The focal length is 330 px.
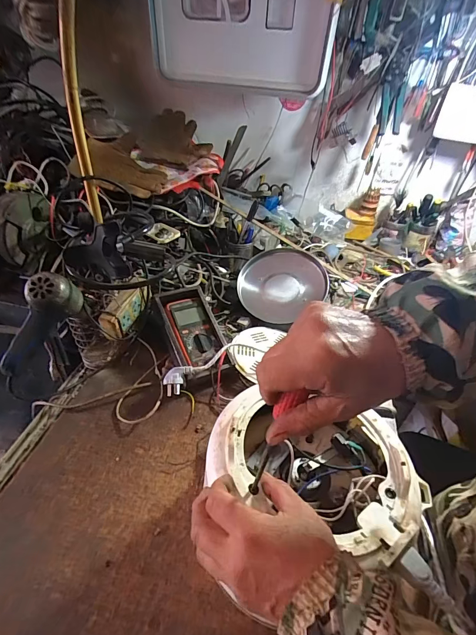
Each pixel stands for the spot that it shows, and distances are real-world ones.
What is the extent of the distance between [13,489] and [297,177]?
1112 millimetres

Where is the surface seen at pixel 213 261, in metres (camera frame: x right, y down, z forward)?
(-0.066, -0.148, 0.885)

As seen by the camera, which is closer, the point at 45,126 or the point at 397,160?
the point at 45,126

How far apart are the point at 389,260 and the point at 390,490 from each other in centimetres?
83.2

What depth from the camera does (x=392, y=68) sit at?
88.8 cm

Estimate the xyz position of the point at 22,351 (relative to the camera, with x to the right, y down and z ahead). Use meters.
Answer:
(-0.305, 0.048, 0.471)

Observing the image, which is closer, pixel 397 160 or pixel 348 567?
pixel 348 567

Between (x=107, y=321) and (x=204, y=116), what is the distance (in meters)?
0.82

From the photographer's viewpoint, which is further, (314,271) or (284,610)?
(314,271)

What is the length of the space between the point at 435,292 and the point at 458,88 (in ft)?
3.16

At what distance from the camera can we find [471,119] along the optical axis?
903 millimetres

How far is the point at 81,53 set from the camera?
1.11m

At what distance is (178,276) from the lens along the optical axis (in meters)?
0.80

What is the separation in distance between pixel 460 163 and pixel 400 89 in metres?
0.28

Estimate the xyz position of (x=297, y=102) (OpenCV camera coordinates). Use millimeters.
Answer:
(184, -670, 1036)

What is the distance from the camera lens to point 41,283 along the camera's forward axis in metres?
0.46

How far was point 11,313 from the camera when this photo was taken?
772mm

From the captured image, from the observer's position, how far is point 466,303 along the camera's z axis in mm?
233

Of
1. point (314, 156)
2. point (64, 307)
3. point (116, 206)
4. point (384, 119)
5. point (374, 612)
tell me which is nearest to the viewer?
point (374, 612)

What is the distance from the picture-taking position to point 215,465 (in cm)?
35.5

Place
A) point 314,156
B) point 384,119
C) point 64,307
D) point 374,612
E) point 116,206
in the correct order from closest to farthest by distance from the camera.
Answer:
point 374,612 < point 64,307 < point 116,206 < point 384,119 < point 314,156

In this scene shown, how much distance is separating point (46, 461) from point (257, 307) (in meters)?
0.49

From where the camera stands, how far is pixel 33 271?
2.476ft
